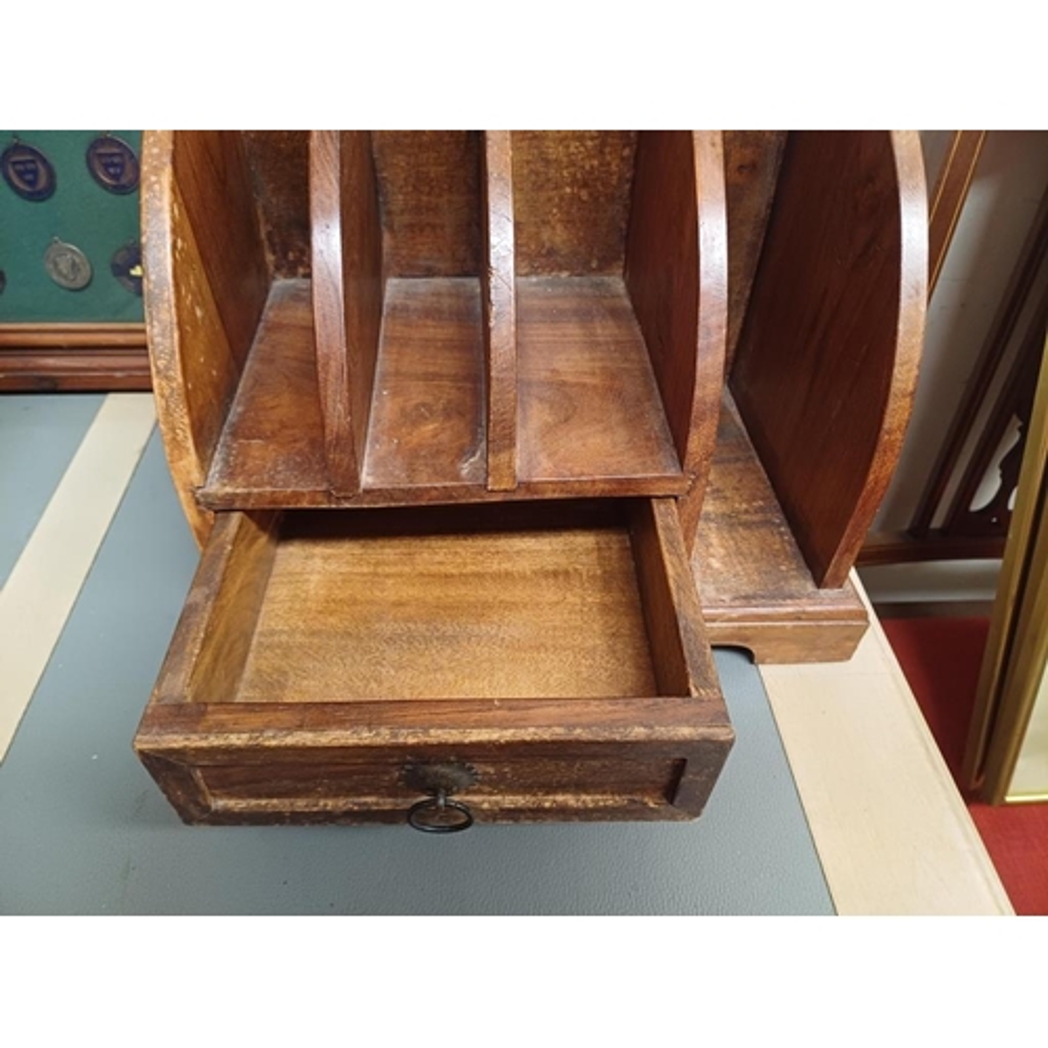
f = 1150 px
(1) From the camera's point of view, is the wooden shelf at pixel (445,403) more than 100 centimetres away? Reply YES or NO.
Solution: NO
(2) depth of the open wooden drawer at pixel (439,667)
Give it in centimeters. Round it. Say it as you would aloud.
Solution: fifty-eight centimetres
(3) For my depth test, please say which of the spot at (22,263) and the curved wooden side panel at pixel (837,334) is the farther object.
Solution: the spot at (22,263)
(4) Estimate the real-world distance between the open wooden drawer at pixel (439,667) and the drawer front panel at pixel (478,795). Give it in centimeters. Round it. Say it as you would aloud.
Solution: eight centimetres
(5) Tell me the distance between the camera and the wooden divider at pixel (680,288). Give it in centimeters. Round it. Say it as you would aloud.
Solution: fifty-five centimetres
